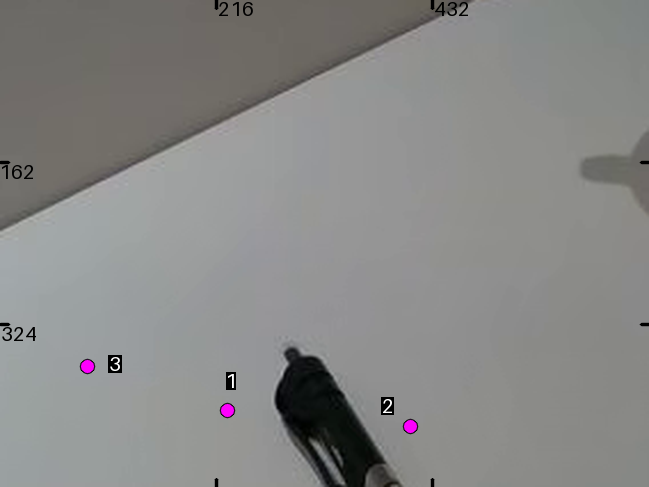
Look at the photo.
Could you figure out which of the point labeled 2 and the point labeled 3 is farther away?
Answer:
The point labeled 3 is deeper.
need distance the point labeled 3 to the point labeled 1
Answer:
It's about 49 millimeters.
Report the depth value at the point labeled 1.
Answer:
About 242 millimeters from the camera.
